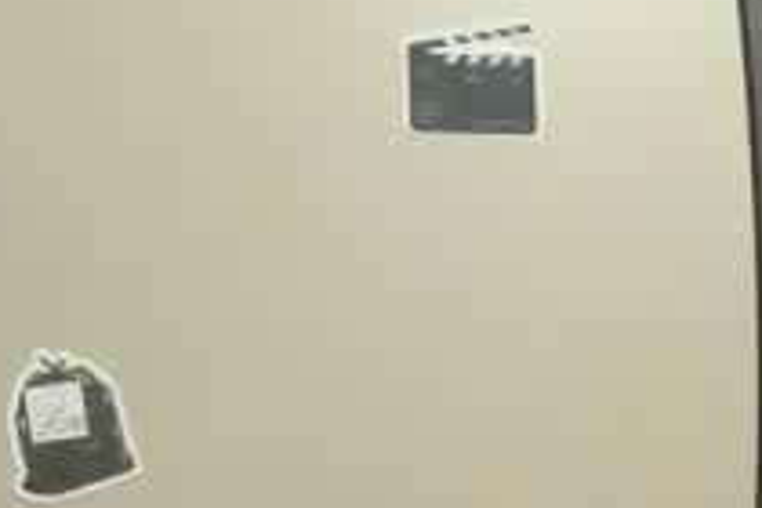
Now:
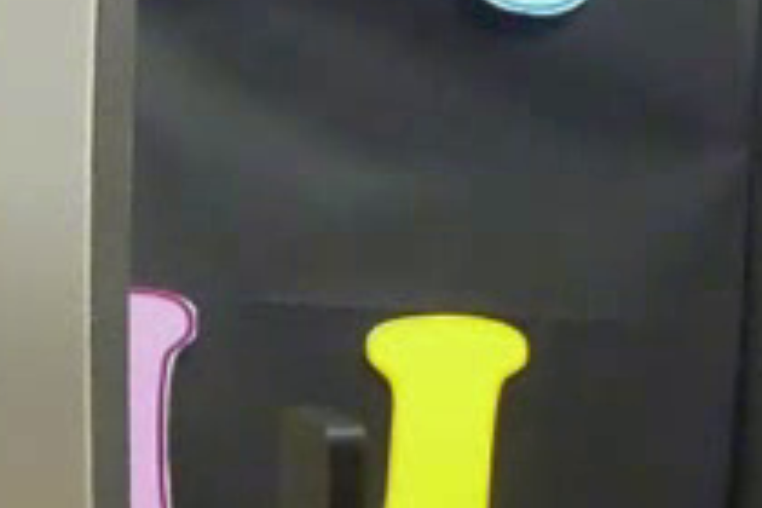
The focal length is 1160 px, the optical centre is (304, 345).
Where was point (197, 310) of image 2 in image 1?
hidden
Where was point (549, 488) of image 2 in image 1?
out of view
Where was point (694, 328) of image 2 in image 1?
out of view
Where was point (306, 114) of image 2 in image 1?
hidden
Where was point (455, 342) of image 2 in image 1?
out of view
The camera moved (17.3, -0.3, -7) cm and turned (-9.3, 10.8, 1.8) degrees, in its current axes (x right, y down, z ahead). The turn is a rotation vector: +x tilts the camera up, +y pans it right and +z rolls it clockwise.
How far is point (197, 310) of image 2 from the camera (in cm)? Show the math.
Match in image 1: hidden, so can't triangulate
Depth by eye ≈ 109.4 cm
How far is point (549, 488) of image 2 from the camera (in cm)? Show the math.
Match in image 1: out of view, so can't triangulate
Depth by eye ≈ 119.7 cm
